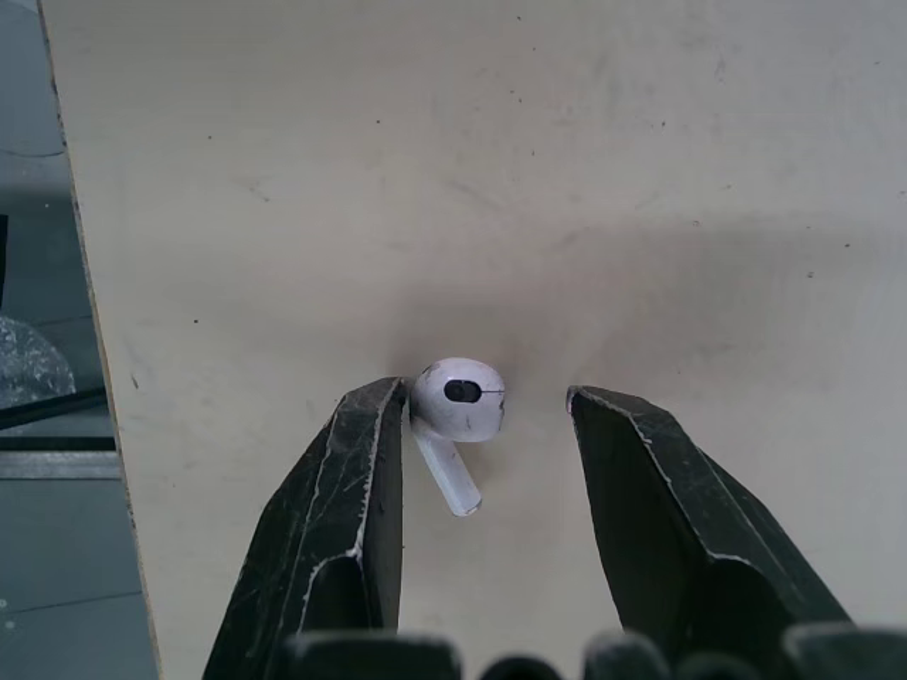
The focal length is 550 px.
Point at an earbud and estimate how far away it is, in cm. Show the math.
Location: (458, 393)
Edge pixels: (446, 500), (462, 358)
Apparent span = √((462 − 446)² + (500 − 358)²) = 143 px
Actual span ≈ 2.8 cm
Distance = focal length × actual span / apparent span = 550 × 2.8 / 143 = 10.8 cm
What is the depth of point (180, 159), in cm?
9.7
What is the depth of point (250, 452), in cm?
11.2
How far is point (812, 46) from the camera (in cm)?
9.8
